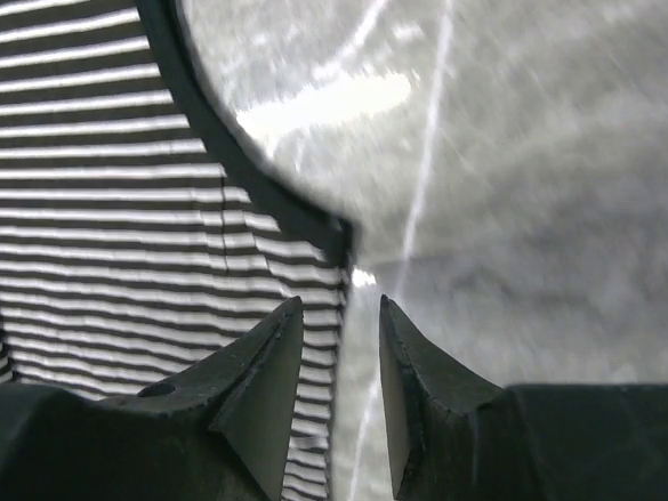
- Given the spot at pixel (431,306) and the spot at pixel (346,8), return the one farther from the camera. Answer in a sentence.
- Ranking the spot at pixel (431,306) and the spot at pixel (346,8) by depth, the farther comes out as the spot at pixel (431,306).
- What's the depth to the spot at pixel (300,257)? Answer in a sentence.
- From where the picture was taken, the spot at pixel (300,257) is about 17.7 cm away.
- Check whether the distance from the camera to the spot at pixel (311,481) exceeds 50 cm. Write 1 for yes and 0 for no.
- 0
